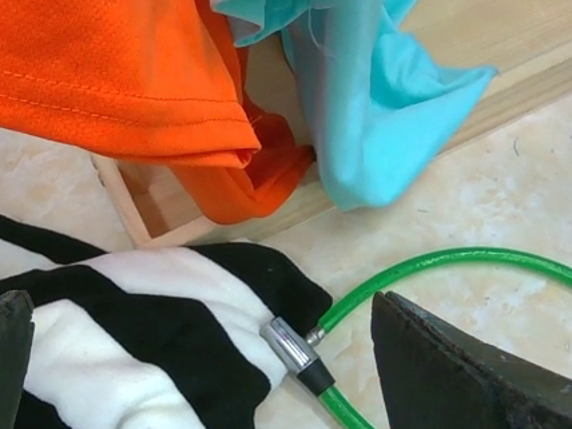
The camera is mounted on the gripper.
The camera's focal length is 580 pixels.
the surface at (x=443, y=207) distance from viewpoint:
485 mm
depth of the surface at (x=82, y=255):
453 mm
depth reading for the surface at (x=7, y=146):
540 mm
point-to-point distance the surface at (x=320, y=372)–the surface at (x=7, y=146):
376 mm
the surface at (x=320, y=372) distance from lens:
388 mm
the surface at (x=537, y=243) range from camera:
464 mm
the surface at (x=520, y=108) z distance from camera:
524 mm
